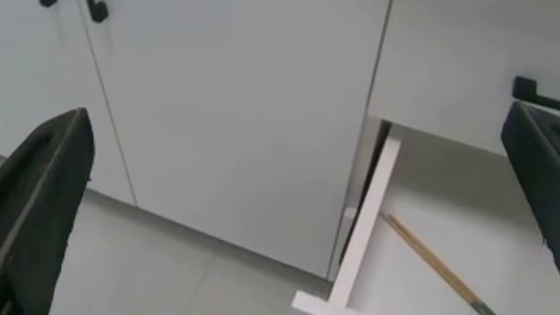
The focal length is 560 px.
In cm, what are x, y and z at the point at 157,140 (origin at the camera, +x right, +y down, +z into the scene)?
(-19.3, -2.9, 86.9)

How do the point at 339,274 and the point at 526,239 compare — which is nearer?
the point at 339,274

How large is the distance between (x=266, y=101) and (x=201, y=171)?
0.224 meters

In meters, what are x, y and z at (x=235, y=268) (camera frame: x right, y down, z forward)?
(-0.091, 0.213, 1.109)

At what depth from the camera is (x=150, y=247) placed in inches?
44.28

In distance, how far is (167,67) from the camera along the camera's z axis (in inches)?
28.77

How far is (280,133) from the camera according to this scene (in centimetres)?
75.4

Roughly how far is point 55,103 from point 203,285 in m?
0.439

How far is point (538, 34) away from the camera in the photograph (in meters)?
0.515

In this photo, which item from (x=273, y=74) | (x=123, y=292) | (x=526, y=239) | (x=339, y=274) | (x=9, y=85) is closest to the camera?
(x=339, y=274)

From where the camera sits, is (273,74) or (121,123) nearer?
(273,74)

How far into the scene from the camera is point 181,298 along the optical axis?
1070 millimetres

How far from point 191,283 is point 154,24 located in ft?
1.882

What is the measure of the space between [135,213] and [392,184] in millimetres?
582

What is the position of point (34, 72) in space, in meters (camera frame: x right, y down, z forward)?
(-0.378, -0.132, 0.847)

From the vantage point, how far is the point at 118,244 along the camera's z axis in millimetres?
1126

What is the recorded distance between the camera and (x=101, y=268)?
1.097 meters

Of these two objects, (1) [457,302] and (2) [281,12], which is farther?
(1) [457,302]

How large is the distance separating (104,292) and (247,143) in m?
0.486

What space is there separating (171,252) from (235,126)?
17.59 inches

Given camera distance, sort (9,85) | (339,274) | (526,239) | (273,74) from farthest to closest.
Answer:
(9,85), (526,239), (273,74), (339,274)

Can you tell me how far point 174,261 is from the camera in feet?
3.645

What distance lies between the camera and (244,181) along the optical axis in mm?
872
